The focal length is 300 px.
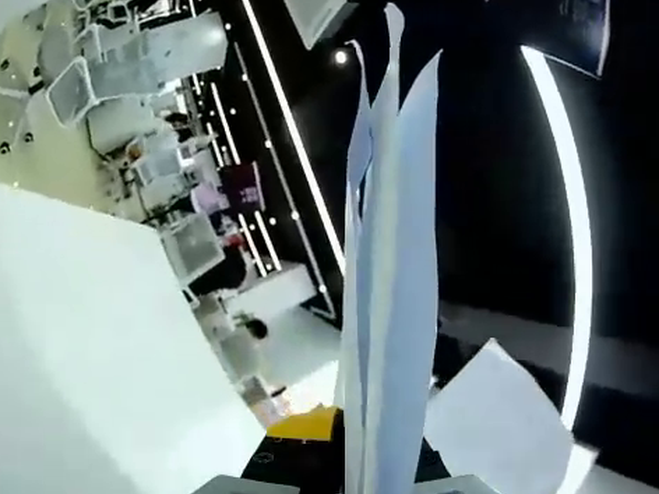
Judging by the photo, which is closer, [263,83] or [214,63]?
[263,83]

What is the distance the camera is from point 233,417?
589 mm

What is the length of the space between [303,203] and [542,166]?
13.931 ft

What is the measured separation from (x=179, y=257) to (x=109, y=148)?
1.89 meters

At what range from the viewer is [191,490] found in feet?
0.61

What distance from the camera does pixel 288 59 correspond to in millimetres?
3694

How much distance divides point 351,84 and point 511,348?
3.30 meters

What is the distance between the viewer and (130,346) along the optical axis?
10.26 inches

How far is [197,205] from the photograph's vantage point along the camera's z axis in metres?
2.61

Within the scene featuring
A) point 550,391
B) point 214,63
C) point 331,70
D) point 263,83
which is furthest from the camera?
point 214,63

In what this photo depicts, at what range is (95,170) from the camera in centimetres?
244.4

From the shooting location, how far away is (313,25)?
2.42 meters

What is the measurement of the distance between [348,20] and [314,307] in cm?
608.1

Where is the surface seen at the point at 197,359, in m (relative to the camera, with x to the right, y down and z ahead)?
(-0.303, 0.249, 0.586)

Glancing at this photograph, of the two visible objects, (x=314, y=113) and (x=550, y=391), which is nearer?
(x=550, y=391)

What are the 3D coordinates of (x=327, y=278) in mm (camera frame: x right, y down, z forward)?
(-40, 627, 5876)

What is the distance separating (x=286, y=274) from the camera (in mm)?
6060

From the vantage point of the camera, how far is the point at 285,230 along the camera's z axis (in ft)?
21.07

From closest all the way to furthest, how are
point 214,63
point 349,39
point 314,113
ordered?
point 349,39, point 314,113, point 214,63

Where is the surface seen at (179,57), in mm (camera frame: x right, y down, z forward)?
(-3075, -3941, 4532)

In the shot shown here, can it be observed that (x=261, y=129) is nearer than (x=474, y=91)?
No

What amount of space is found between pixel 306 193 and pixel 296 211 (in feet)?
1.89

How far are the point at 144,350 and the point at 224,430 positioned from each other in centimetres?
26.0
